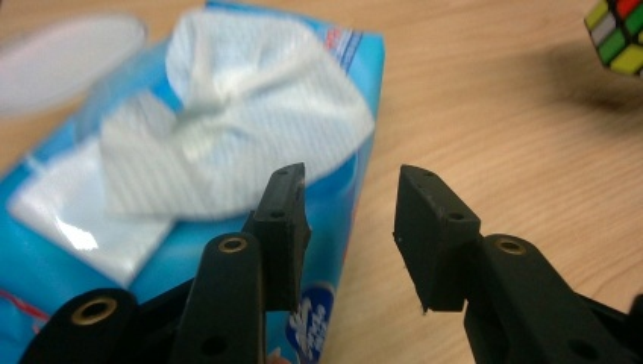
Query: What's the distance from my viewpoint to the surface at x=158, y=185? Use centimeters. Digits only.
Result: 12.5
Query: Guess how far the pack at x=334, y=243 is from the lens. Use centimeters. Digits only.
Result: 12.3
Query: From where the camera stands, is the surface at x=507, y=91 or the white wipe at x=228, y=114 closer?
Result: white wipe at x=228, y=114
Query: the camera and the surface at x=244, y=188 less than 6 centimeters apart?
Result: No
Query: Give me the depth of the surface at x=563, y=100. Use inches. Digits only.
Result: 9.8
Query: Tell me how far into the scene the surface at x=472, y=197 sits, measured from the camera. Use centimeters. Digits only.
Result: 19.5
